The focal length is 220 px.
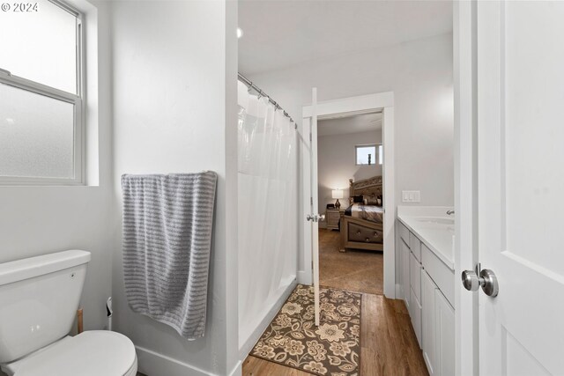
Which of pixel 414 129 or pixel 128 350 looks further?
pixel 414 129

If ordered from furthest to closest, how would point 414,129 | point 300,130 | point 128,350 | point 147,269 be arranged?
point 300,130, point 414,129, point 147,269, point 128,350

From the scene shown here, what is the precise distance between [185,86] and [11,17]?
3.06ft

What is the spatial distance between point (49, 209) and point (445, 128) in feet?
9.85

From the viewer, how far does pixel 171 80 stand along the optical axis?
4.25ft

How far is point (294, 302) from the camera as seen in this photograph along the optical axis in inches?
85.4

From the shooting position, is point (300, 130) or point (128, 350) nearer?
point (128, 350)

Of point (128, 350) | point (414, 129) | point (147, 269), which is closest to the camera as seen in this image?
point (128, 350)

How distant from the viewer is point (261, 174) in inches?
70.6

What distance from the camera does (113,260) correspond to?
4.80 ft

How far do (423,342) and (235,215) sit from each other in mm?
1378

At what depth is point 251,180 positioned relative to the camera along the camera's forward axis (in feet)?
5.43

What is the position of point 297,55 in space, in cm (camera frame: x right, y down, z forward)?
(17, -144, 246)

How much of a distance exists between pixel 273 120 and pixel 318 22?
3.11 ft

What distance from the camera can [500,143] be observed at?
0.56m

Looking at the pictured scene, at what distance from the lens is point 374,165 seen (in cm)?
589

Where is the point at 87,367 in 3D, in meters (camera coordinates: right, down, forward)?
(-0.78, 0.72, 0.90)

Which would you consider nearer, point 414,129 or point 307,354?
point 307,354

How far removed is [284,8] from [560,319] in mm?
2258

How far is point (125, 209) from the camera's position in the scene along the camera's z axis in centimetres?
132

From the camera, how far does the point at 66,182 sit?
4.41 ft

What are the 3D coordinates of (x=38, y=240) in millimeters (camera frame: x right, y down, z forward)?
(-1243, 270, 1146)

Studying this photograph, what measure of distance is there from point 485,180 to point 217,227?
1088 millimetres
